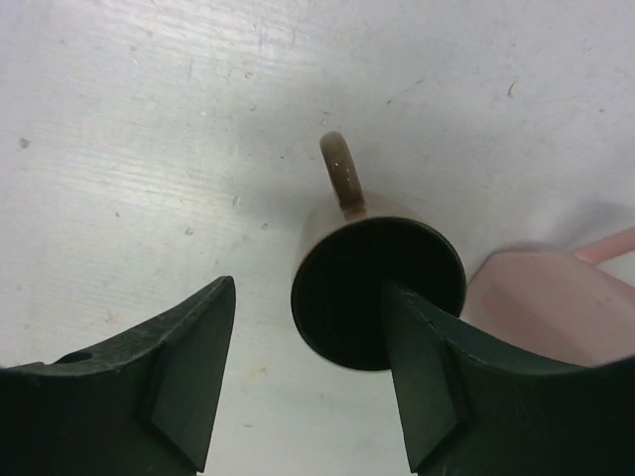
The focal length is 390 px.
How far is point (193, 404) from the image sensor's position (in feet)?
0.322

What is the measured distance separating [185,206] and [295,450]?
0.197m

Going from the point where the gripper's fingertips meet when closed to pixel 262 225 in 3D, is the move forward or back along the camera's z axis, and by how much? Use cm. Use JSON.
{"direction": "forward", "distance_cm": 7.4}

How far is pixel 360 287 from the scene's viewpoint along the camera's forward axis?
0.499 ft

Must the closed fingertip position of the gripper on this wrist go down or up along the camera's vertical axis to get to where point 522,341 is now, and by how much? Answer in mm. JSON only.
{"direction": "down", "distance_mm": 29}

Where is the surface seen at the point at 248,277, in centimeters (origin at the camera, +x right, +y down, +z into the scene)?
(-4.0, 2.4, 23.4)

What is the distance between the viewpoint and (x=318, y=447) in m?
0.287

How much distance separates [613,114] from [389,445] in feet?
0.857

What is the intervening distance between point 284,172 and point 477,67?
0.374 ft

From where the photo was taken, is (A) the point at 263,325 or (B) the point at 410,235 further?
(A) the point at 263,325

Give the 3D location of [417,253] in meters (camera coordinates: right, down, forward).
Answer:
(0.038, 0.006, 0.147)

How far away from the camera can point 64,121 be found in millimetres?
197

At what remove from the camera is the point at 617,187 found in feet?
0.748

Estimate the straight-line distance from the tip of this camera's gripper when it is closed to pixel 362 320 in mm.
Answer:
28

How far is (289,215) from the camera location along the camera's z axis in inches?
8.73

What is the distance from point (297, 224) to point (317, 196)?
0.020m

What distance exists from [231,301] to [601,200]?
0.224 meters

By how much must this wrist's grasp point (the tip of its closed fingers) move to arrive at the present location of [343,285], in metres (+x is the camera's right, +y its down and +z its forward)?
(0.014, 0.000, 0.000)

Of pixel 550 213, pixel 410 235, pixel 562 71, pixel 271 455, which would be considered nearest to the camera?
pixel 410 235

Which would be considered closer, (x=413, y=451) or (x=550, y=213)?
(x=413, y=451)

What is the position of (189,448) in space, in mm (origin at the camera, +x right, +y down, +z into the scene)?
(-31, 52, 95)

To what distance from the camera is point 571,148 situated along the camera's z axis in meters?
0.218

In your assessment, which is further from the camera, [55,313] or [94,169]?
[55,313]

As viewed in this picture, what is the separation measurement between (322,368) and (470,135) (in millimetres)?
171

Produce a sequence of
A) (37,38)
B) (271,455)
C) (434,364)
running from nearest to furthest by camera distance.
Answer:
1. (434,364)
2. (37,38)
3. (271,455)

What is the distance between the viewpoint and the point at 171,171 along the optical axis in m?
0.209

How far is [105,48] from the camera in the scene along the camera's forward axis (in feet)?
0.610
